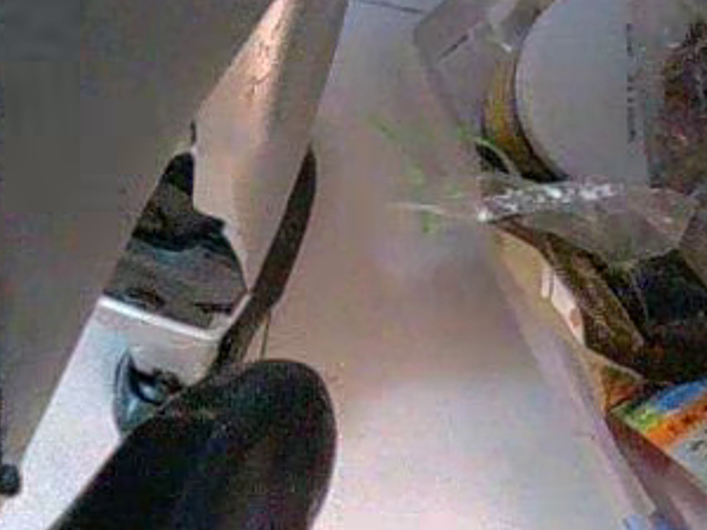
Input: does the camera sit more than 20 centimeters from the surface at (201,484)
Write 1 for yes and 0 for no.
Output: 0
